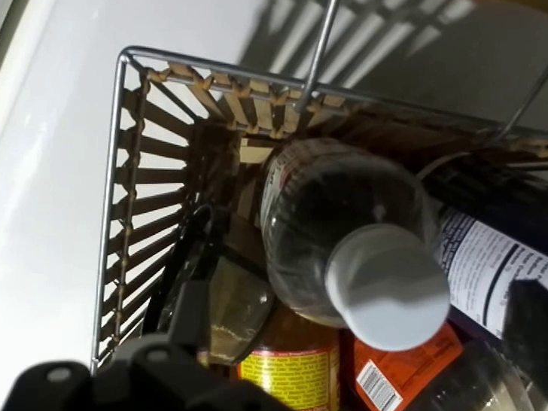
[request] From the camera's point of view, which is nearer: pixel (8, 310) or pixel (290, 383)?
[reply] pixel (290, 383)
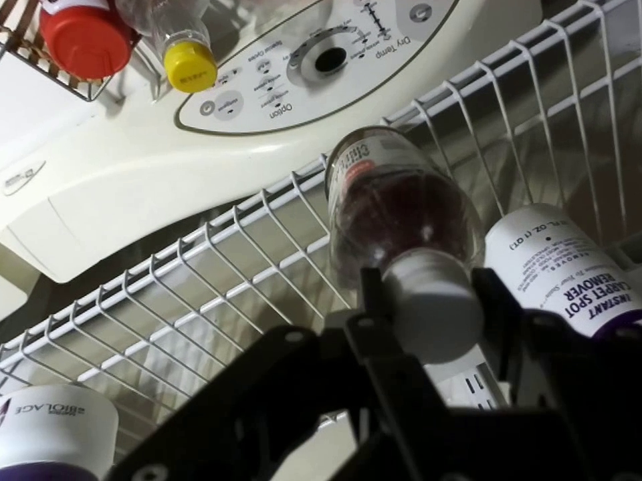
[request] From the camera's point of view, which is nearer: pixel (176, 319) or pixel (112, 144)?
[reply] pixel (176, 319)
